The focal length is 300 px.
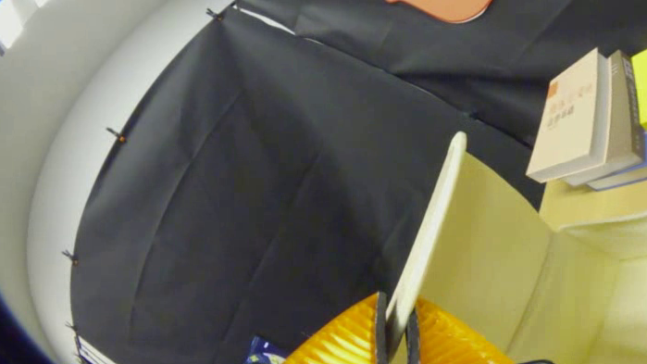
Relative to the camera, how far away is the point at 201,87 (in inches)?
44.70

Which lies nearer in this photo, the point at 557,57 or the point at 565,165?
the point at 565,165

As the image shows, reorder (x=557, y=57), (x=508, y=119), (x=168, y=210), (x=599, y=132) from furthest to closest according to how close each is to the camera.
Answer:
(x=168, y=210)
(x=508, y=119)
(x=557, y=57)
(x=599, y=132)

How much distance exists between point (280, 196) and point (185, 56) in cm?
89.2

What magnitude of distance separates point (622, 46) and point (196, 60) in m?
1.55

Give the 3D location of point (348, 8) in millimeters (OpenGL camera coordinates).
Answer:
(46, 700, -896)

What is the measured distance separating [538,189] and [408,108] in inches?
22.30

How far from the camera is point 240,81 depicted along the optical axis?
115.2 cm

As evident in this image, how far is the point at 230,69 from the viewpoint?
117.3cm

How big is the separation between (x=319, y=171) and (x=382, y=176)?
0.22 meters

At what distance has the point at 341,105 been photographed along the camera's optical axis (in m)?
1.06

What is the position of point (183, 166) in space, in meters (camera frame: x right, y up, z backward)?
(-0.532, 0.054, -1.028)

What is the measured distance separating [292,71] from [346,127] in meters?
0.37

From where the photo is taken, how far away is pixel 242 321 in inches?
34.74

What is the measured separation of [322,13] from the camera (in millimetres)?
999

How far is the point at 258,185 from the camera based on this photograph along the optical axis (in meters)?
1.03

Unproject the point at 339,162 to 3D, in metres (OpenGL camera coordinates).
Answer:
(0.053, 0.076, -1.026)

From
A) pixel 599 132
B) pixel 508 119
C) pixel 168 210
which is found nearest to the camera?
pixel 599 132

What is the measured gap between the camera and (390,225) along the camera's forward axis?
947 mm

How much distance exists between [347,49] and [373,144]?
1.522 feet

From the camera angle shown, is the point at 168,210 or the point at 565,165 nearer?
the point at 565,165

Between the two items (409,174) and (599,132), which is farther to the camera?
(409,174)

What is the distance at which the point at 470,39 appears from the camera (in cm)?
69.0
